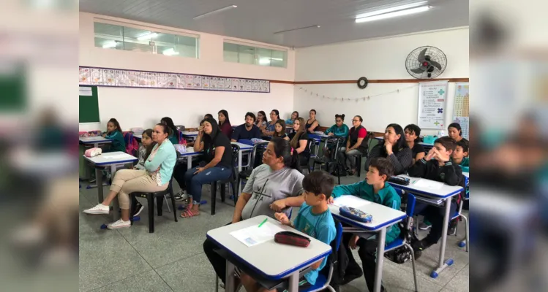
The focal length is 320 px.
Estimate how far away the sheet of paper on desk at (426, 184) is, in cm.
282.0
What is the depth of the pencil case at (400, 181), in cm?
286.1
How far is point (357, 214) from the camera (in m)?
2.006
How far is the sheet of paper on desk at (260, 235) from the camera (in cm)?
175.3
